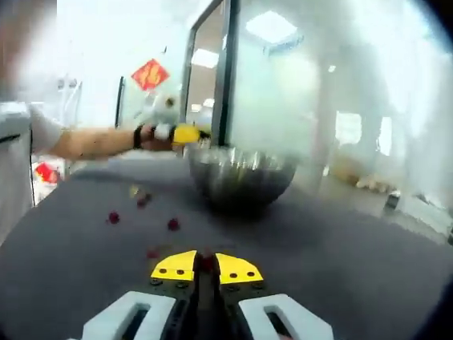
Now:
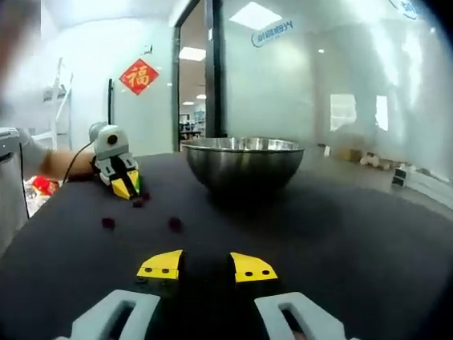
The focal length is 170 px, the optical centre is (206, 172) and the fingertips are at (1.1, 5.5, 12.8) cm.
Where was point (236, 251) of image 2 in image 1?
[221, 252]
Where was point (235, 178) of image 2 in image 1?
[231, 187]
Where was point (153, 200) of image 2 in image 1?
[155, 200]
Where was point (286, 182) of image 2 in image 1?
[278, 195]
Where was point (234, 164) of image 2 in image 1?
[232, 174]
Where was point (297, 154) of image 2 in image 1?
[290, 171]
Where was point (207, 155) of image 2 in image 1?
[208, 163]
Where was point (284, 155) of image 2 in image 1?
[278, 171]
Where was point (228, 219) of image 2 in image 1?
[222, 225]
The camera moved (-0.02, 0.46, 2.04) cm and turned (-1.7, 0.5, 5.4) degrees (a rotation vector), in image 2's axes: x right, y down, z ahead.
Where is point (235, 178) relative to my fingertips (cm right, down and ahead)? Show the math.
Match in image 1: (231, 187)
Lens distortion: small
With the camera's turn undone = (231, 187) rotated by (1.7, -0.5, -5.4) degrees = (230, 180)
Parallax in x = 230 - 235 = -5 px, too small to triangulate
Depth by eye ≈ 20.0 cm
Right of the camera = (x - centre x) × depth / focal length = (235 - 206) × 20.0 / 170 = 3.4 cm
Down from the camera = (y - centre y) × depth / focal length = (178 - 172) × 20.0 / 170 = 0.7 cm
From the fingertips = (right, down, depth) - fingertips = (3.4, 0.7, 20.0) - (1.1, 5.5, 12.8) = (2.3, -4.8, 7.2) cm
Would closing now pinch that exact spot? no
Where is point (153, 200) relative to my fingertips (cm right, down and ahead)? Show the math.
Match in image 1: (155, 200)
Lens distortion: small
With the camera's turn undone = (155, 200) rotated by (1.7, -0.5, -5.4) degrees = (156, 200)
Parallax in x = 156 - 153 = 3 px, too small to triangulate
Depth by eye ≈ 26.6 cm
Right of the camera ≈ -8.7 cm
Down from the camera ≈ 4.4 cm
From the fingertips = (right, down, depth) - fingertips = (-8.7, 4.4, 26.6) - (1.1, 5.5, 12.8) = (-9.8, -1.1, 13.8) cm
Would closing now pinch that exact spot? no
